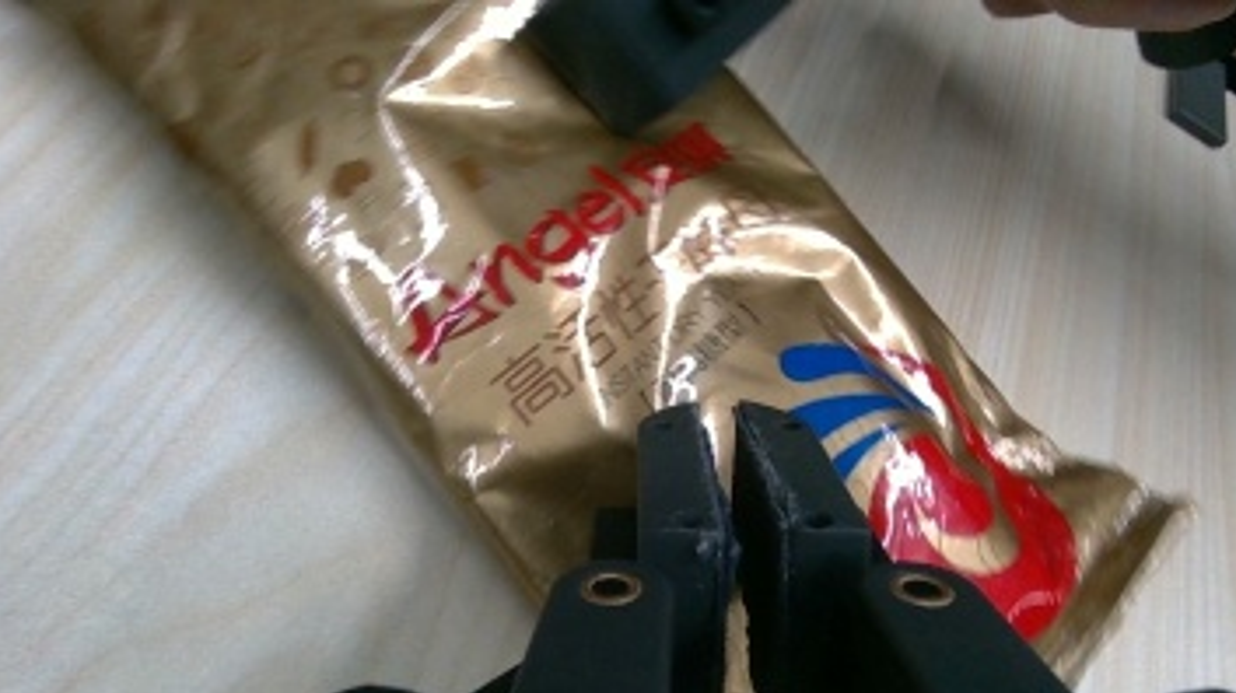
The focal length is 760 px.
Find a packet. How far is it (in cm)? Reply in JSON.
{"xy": [572, 274], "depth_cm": 11.4}
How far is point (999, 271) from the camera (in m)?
0.184
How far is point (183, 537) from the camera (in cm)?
10.3
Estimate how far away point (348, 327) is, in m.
0.110
